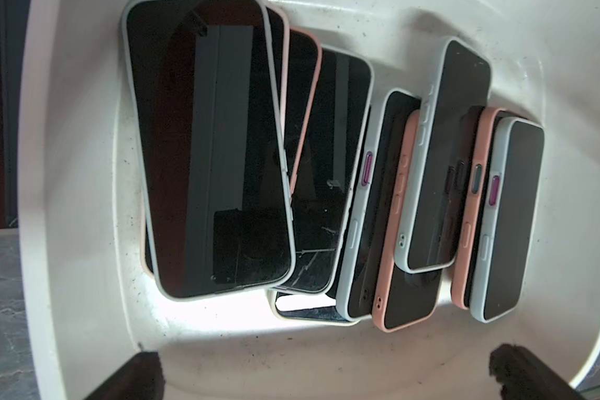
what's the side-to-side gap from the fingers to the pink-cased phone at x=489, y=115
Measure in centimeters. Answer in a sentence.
The lateral offset of the pink-cased phone at x=489, y=115 from the gripper fingertips is 11.8 centimeters to the right.

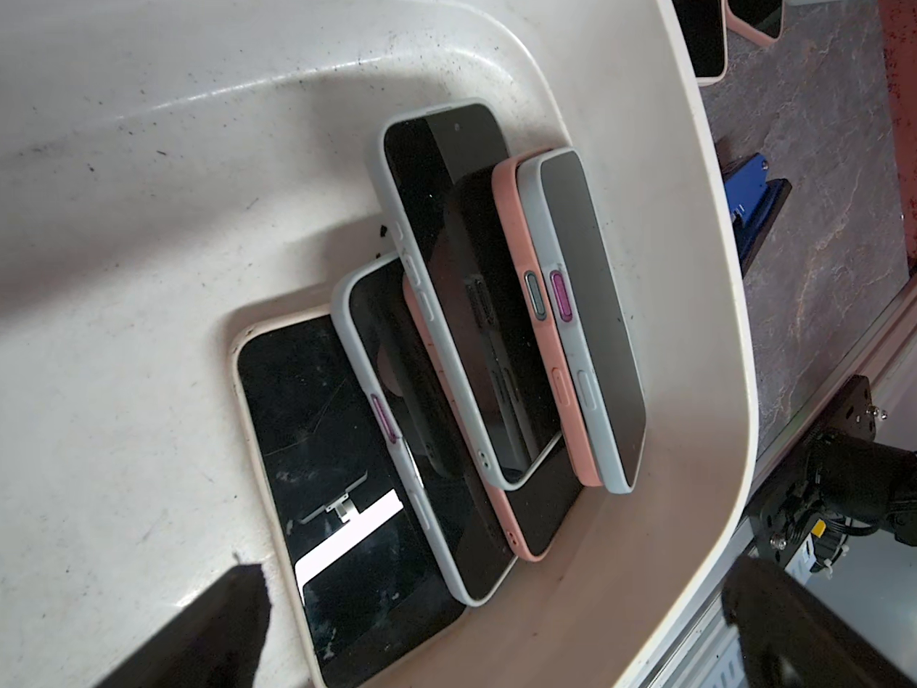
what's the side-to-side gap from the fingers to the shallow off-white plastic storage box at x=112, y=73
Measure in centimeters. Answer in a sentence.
The lateral offset of the shallow off-white plastic storage box from the gripper fingertips is 12.2 centimeters to the left.

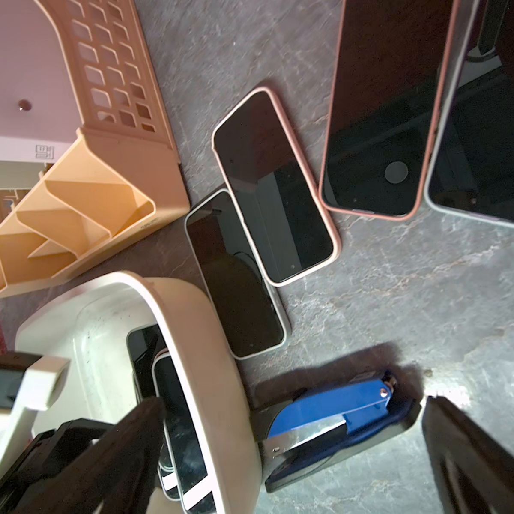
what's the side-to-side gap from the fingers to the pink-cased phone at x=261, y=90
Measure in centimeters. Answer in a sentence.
The lateral offset of the pink-cased phone at x=261, y=90 from the gripper fingertips is 2.6 centimeters to the left.

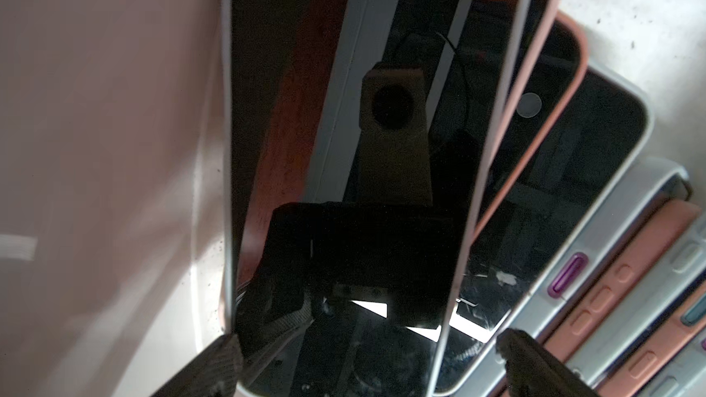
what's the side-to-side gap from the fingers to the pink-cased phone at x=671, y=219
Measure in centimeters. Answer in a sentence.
The lateral offset of the pink-cased phone at x=671, y=219 from the gripper fingertips is 12.0 centimeters to the right.

